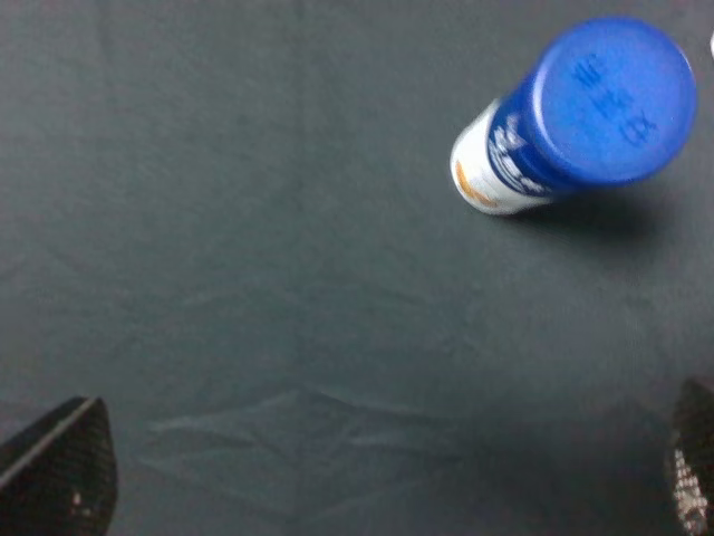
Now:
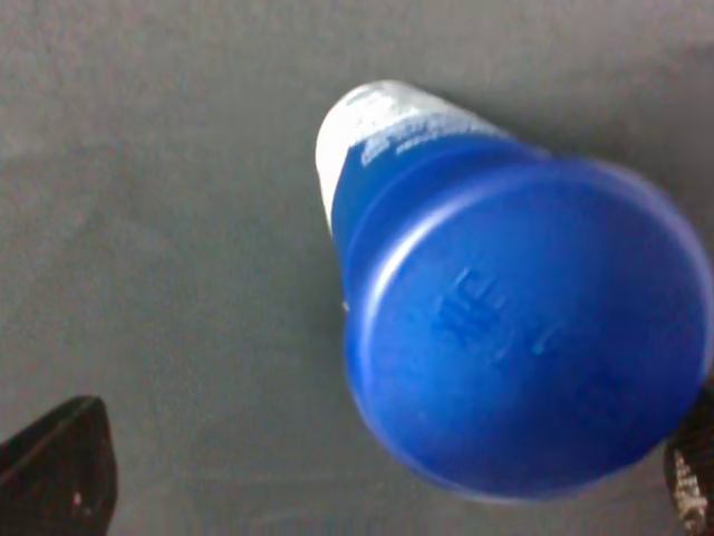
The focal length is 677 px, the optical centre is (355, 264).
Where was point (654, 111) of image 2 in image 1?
[686, 165]
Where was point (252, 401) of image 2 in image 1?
[372, 334]
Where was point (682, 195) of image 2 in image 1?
[706, 229]
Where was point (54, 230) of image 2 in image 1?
[266, 182]
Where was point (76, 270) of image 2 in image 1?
[273, 212]
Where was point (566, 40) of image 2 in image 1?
hidden
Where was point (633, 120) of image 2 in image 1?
[671, 169]
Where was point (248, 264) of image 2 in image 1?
[388, 228]
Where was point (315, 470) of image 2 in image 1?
[408, 402]
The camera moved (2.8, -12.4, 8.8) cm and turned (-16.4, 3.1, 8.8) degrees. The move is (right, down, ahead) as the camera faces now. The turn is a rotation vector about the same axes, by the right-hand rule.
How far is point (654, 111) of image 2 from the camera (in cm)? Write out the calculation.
Same point in image 1: (686, 165)
Lens distortion: small
With the camera's turn undone = (686, 165) rotated by (16.4, -3.1, -8.8) degrees = (636, -94)
Parallax in y = -94 - 111 = -205 px
Pixels from centre = -94 - 264 = -358 px
Depth = (focal length × move down - pixels from centre × move ahead) / parallax = (677 × (-12.4) - (-358) × 8.8) / (-205) = (-8394.8 - (-3150.4)) / (-205) = -5244.4 / (-205) = 25.6 cm
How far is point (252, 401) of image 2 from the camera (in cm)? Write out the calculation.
Same point in image 1: (372, 334)
Lens distortion: small
With the camera's turn undone = (372, 334) rotated by (16.4, -3.1, -8.8) degrees = (331, 139)
Parallax in y = 139 - 401 = -262 px
Pixels from centre = 139 - 264 = -125 px
Depth = (focal length × move down - pixels from centre × move ahead) / parallax = (677 × (-12.4) - (-125) × 8.8) / (-262) = (-8394.8 - (-1100)) / (-262) = -7294.8 / (-262) = 27.8 cm
